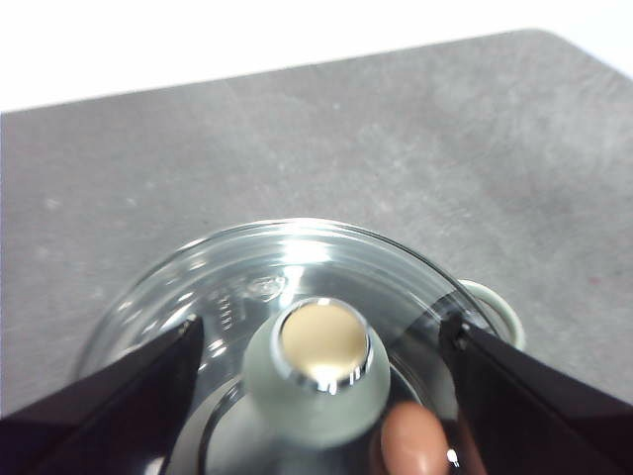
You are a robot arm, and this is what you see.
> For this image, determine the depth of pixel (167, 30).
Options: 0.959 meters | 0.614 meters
0.614 meters
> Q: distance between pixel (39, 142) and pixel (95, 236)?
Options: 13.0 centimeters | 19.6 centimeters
19.6 centimeters
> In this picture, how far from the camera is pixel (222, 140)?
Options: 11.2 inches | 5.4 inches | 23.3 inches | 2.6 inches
23.3 inches
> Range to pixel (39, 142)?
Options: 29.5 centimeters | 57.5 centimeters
57.5 centimeters
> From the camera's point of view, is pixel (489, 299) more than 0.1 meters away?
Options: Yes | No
Yes
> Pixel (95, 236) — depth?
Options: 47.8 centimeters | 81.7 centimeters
47.8 centimeters
